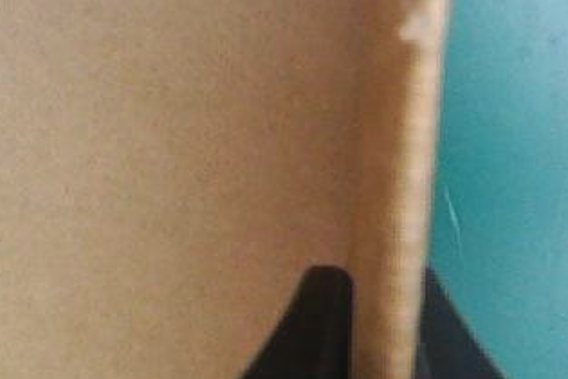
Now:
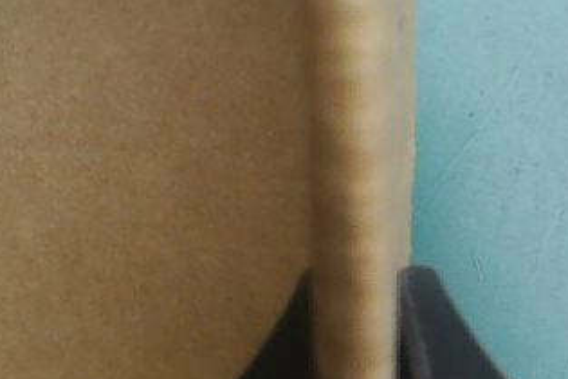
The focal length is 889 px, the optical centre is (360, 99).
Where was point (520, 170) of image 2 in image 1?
[525, 51]
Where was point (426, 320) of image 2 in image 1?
on the gripper
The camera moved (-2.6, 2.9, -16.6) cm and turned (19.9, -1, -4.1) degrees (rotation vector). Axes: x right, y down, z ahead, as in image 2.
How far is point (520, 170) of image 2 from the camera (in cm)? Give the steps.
In image 1: (525, 51)
Lens distortion: small
With the camera's turn undone = (525, 51) rotated by (-19.9, 1, 4.1) degrees = (541, 381)
Shift in y = 381 - 170 = 211 px
Pixels from centre = 381 - 99 = 282 px
Depth = (focal length * move down - pixels from centre * move ahead) / shift = (889 * 2.9 - 282 * (-16.6)) / 211 = (2578.1 - (-4681.2)) / 211 = 7259.3 / 211 = 34.4 cm
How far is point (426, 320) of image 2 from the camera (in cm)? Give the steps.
In image 1: it moves with the camera, so can't triangulate
Estimated depth: about 10.3 cm
